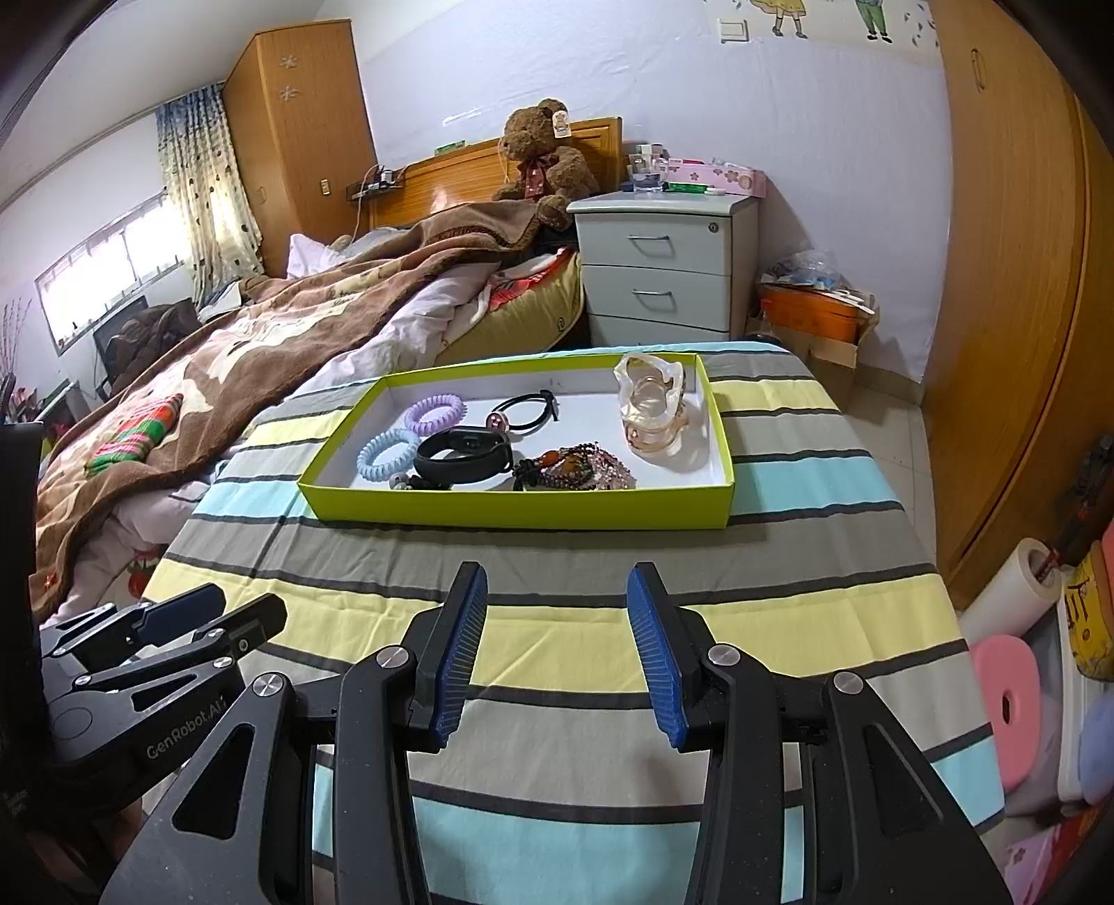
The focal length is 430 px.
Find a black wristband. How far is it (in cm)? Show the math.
Pixel: (458, 469)
Edges: (413, 461), (510, 448)
Apparent size = √((510 - 413)² + (461 - 448)²) = 98 px
Real size ≈ 6.2 cm
Depth = focal length · real size / apparent size = 430 · 6.2 / 98 = 27.2 cm
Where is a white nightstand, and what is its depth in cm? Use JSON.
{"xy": [670, 262], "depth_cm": 87.1}
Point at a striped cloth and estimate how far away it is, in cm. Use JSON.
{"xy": [558, 796], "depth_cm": 13.2}
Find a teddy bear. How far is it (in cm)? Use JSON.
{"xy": [555, 174], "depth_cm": 95.9}
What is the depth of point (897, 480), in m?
0.82
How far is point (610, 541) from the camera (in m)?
0.23
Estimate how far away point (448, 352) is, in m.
0.81
